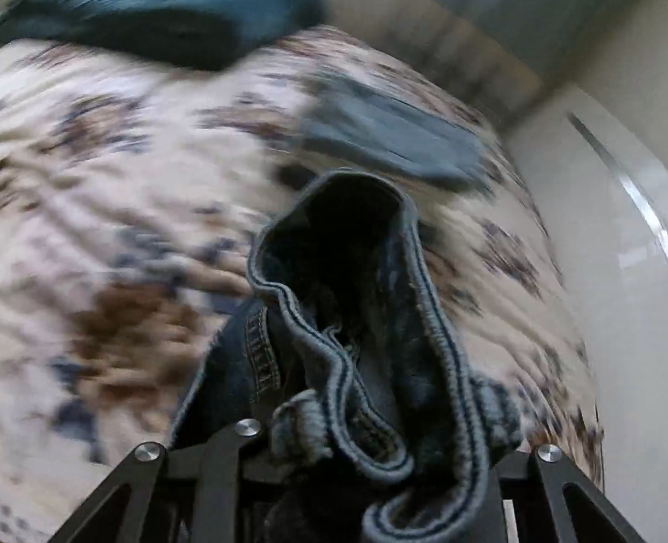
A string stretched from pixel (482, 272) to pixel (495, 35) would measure 1240 mm.
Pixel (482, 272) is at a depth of 600 mm.
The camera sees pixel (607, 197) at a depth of 767 mm.
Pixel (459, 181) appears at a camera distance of 464 mm.
